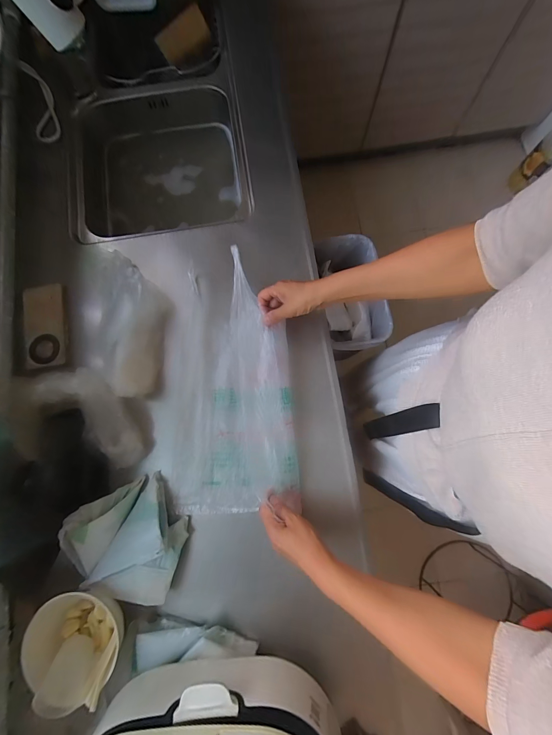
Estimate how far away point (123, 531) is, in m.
0.451
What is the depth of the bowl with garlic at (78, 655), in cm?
44.8
